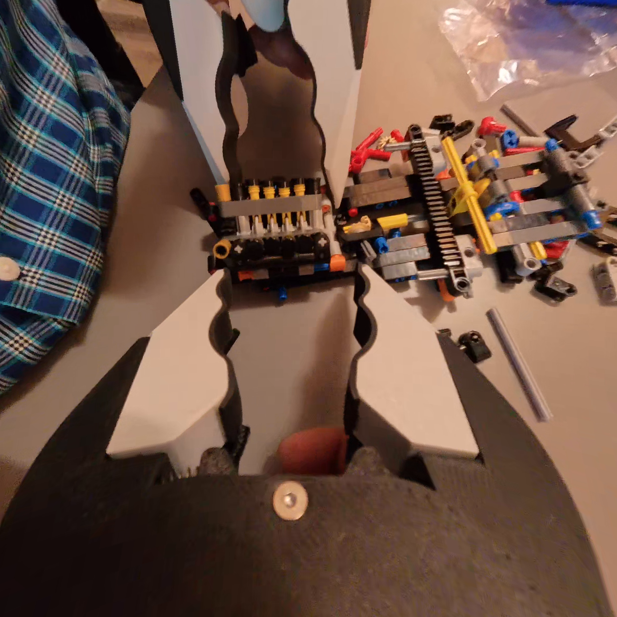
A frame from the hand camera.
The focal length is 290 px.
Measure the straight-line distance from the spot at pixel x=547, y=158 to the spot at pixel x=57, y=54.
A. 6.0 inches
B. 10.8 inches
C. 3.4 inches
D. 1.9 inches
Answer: B
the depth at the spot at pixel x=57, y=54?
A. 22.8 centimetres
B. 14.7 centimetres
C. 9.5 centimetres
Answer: B
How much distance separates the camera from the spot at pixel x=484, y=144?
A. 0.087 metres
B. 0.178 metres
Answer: B
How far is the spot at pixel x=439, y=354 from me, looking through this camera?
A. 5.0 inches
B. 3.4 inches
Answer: B
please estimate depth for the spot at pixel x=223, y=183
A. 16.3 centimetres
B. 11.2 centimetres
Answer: A
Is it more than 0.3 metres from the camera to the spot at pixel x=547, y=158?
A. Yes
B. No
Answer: B
